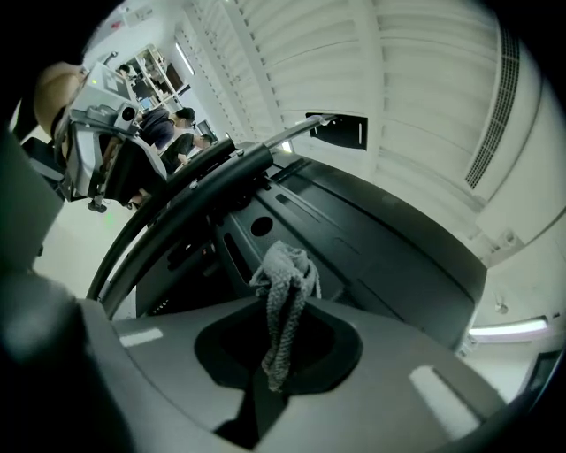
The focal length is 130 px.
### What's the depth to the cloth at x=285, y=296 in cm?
8.2 centimetres

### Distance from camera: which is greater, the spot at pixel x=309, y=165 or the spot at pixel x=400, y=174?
The spot at pixel x=400, y=174

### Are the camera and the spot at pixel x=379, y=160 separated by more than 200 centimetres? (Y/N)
N

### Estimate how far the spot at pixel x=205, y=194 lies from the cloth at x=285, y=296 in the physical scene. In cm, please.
18.1 centimetres

